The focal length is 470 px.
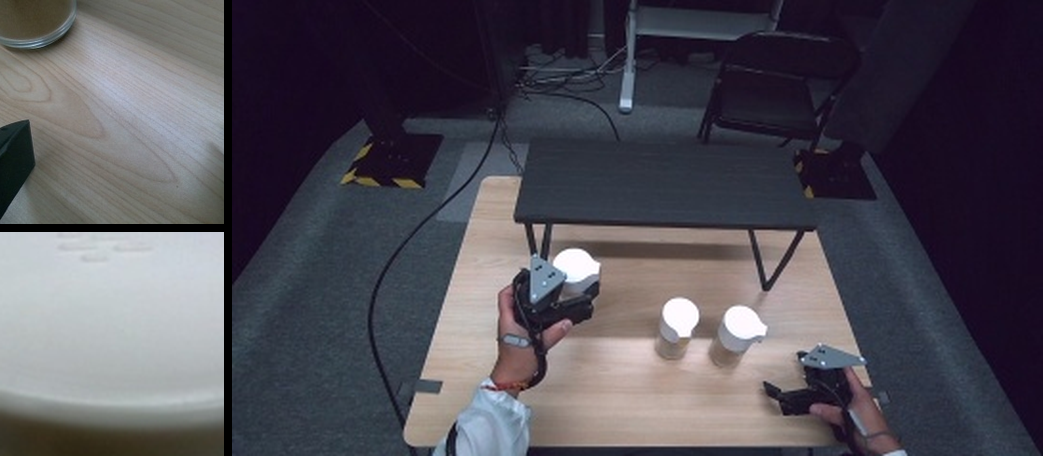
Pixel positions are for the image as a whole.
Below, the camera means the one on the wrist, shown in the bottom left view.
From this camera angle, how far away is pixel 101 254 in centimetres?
7.2

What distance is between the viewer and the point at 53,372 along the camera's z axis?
5.2 cm

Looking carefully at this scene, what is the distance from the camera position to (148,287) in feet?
0.219

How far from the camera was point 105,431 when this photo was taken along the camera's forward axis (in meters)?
0.049

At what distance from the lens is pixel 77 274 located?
0.067 meters

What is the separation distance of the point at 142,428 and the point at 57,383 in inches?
0.40

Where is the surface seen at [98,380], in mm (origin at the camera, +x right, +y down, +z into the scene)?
(-2, 4, 52)

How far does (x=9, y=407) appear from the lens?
1.91 inches

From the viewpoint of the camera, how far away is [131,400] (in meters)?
0.051

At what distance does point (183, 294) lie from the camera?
0.066 metres

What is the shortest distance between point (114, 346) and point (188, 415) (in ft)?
0.040

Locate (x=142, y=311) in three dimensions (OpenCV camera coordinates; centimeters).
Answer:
(0.4, -0.4, 6.3)

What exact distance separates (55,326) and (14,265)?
0.014 metres

